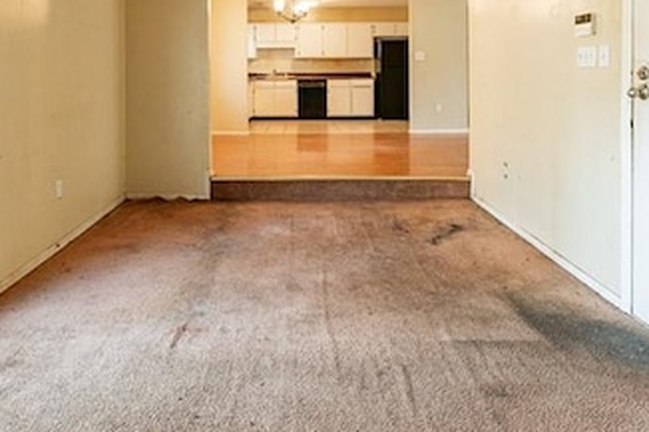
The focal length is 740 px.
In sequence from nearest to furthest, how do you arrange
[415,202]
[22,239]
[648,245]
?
[648,245] < [22,239] < [415,202]

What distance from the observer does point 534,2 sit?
4.68 m

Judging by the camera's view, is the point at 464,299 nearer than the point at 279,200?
Yes

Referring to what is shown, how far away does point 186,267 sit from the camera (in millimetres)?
4373

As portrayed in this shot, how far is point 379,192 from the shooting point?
22.1ft

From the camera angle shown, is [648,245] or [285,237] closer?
[648,245]

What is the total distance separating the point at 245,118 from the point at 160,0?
15.3 ft

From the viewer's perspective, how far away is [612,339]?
10.1 ft

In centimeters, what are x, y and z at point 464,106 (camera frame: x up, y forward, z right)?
(167, 1119, 215)

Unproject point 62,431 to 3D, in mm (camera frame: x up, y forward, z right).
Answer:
(-662, 2317, -805)

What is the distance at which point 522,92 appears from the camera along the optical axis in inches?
198

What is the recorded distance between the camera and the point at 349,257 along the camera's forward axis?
181 inches

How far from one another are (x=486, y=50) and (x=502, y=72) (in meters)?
0.51

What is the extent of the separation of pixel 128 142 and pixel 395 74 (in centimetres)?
877

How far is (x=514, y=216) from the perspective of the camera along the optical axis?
5.34 m

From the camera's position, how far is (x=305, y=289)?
3.90 meters

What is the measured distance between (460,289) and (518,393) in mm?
1337

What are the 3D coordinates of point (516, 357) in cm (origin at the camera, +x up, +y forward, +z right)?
(-55, 288, 75)

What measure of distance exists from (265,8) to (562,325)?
449 inches

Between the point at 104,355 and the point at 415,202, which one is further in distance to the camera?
the point at 415,202

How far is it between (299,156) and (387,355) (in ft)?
19.4

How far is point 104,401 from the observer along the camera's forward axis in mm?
2538

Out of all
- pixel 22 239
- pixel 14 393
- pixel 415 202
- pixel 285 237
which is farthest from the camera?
pixel 415 202
